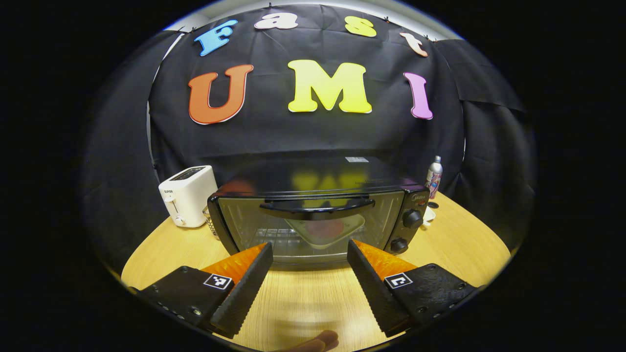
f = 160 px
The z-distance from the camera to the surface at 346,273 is 232 mm.
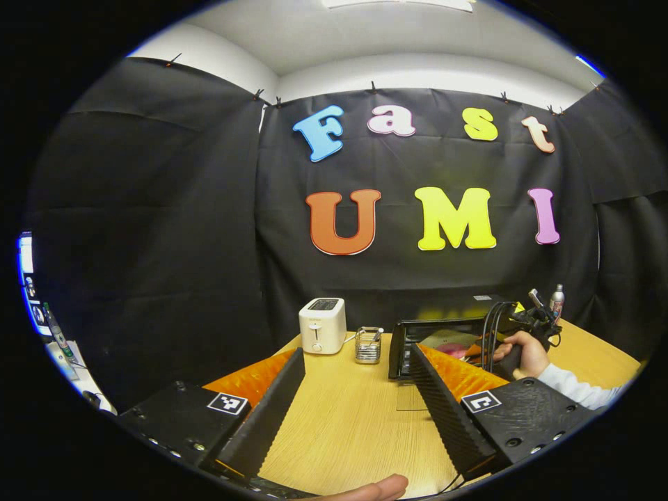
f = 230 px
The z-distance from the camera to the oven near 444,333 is 392 mm.
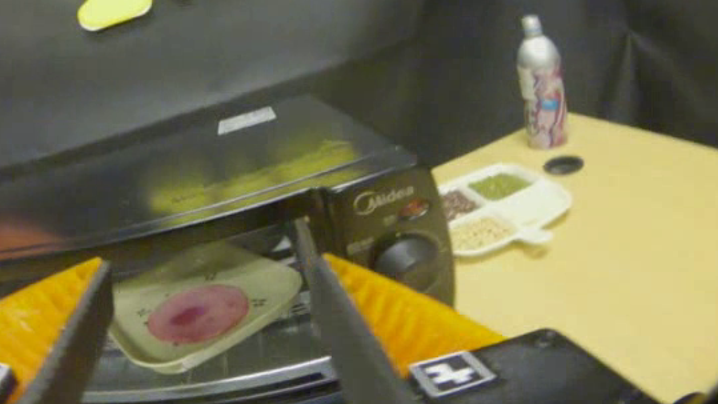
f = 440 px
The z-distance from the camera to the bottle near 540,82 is 551 mm.
